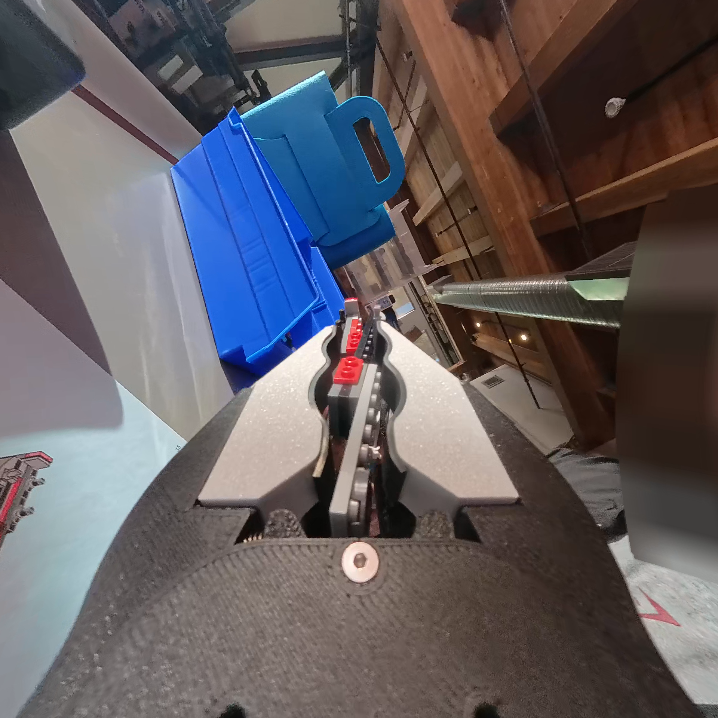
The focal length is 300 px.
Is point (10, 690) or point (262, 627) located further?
point (10, 690)

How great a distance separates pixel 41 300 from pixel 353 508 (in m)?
0.168

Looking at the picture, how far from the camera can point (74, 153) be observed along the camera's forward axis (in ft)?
0.688

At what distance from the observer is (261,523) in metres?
0.064

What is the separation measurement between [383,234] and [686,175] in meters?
2.584

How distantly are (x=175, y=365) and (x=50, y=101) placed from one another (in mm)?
150

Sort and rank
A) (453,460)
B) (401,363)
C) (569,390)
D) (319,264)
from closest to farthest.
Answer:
(453,460) → (401,363) → (319,264) → (569,390)

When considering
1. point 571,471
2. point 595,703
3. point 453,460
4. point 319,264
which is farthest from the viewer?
point 319,264

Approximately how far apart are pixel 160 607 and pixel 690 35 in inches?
132.68

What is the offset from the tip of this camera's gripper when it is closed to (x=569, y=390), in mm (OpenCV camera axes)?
(2806, 442, 3860)

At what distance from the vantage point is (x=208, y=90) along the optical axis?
11.904 ft

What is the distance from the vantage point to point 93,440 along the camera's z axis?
0.421 ft

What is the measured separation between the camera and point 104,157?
243mm

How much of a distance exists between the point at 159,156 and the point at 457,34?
4483 millimetres

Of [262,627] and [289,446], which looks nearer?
[262,627]

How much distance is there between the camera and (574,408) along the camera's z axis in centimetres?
405.6

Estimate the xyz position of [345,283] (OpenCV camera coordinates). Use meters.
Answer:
(-0.079, -0.440, 1.751)

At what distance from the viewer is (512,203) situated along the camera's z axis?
3.574 metres

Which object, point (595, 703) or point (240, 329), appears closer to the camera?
point (595, 703)

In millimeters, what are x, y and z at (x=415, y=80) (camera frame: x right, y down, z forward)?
(907, -4451, 4823)

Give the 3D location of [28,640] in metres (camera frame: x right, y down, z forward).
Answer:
(-0.093, 0.079, 0.085)

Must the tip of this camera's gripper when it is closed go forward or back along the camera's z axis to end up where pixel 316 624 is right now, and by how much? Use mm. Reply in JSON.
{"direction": "back", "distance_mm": 109}

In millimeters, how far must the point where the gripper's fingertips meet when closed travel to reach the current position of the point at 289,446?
88

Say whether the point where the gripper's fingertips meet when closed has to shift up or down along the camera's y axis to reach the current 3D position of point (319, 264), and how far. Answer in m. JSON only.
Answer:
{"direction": "up", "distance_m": 0.139}

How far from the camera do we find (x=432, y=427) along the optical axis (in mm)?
80

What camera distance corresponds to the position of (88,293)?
164 mm

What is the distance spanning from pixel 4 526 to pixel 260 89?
19.306 ft
